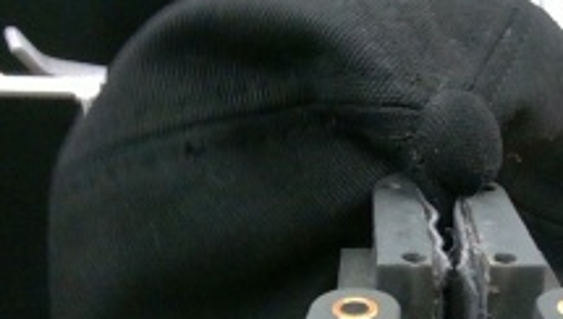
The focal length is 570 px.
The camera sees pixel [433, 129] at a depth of 4 inches.
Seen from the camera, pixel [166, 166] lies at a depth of 4 inches.
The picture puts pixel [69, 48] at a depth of 57 inches.
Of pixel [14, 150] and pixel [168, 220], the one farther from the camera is pixel [14, 150].
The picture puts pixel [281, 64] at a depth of 4 inches.
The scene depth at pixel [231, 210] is 4 inches.
